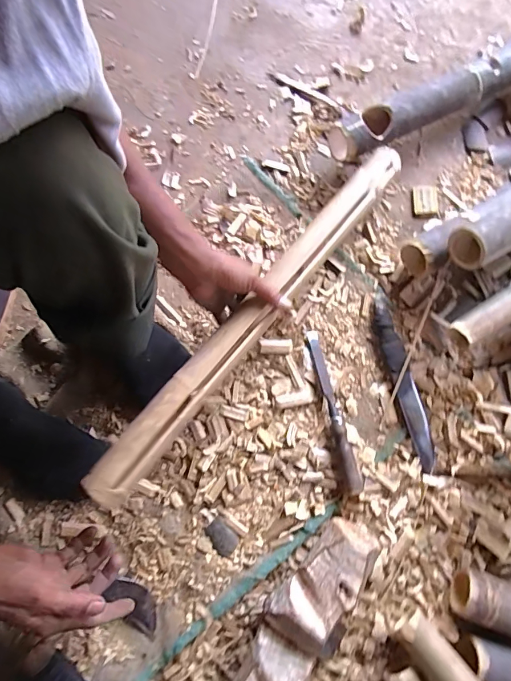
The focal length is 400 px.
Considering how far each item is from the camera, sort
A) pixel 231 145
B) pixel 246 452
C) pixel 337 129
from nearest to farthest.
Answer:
pixel 246 452, pixel 337 129, pixel 231 145

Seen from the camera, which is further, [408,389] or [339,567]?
[408,389]

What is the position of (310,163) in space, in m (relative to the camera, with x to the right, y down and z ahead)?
(0.098, -0.316, 0.723)

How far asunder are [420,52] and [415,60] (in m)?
0.02

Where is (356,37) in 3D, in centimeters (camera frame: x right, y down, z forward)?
(20.3, -60.7, 81.0)

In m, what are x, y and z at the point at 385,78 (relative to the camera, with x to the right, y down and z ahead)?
(0.251, -0.506, 0.782)

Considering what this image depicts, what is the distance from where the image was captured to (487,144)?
0.75m

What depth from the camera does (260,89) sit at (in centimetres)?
75.5

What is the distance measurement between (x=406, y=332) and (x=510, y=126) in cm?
46.8

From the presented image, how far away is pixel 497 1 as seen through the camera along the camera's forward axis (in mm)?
847

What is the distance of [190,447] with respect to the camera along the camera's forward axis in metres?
0.59

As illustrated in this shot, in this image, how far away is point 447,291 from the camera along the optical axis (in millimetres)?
677

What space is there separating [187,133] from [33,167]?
1.997ft

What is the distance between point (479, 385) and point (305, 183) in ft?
1.45

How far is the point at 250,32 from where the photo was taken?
782 millimetres

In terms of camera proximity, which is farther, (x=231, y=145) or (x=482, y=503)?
(x=231, y=145)

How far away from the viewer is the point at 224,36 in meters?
0.78

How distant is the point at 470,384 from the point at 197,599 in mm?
511

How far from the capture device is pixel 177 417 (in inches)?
19.18

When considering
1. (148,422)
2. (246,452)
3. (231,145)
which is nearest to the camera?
(148,422)

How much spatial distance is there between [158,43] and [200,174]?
299mm

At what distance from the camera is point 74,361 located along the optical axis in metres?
0.58

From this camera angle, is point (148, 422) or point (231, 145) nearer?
point (148, 422)
